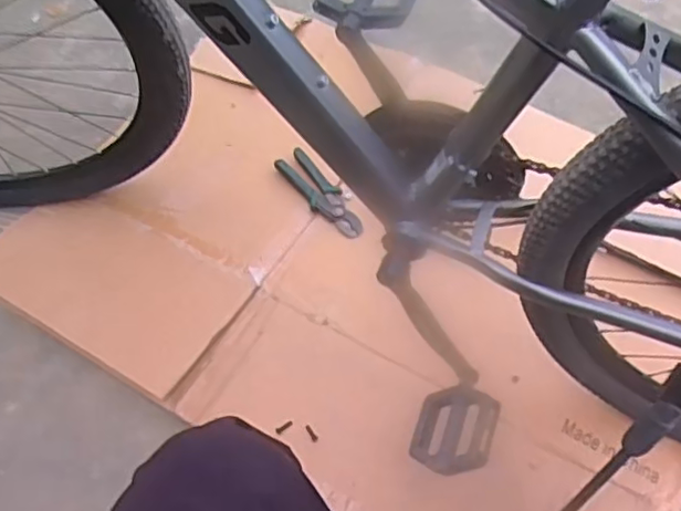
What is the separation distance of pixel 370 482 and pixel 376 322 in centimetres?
21.1

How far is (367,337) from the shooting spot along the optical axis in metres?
0.888

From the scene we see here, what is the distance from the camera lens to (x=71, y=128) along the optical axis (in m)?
0.980

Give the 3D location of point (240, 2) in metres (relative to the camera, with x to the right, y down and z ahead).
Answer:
(-0.074, -0.186, 0.495)

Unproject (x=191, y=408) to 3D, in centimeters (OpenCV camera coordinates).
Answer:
(-18.3, 18.8, 82.8)

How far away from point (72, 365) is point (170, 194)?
29.0 centimetres

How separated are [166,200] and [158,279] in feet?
0.490

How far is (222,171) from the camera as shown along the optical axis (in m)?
1.021

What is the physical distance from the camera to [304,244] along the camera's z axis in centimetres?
94.7

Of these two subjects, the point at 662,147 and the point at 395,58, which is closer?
the point at 662,147

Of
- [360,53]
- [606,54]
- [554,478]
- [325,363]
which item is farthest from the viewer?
[325,363]

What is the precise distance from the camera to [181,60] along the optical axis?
746 mm

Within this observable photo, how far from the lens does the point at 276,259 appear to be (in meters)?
0.934

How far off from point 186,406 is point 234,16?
0.505 meters

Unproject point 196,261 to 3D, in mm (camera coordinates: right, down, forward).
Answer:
(-196, 8, 915)

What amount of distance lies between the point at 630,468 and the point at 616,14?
1.797 ft

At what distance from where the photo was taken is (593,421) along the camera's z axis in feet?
2.715

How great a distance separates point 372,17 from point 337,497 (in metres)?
0.518

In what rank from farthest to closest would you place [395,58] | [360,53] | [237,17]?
[395,58] > [360,53] > [237,17]

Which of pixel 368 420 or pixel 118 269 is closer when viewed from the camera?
pixel 368 420

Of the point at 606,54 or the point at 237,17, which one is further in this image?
the point at 237,17

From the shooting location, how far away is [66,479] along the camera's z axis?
0.808 m

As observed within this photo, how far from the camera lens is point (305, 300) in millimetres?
901
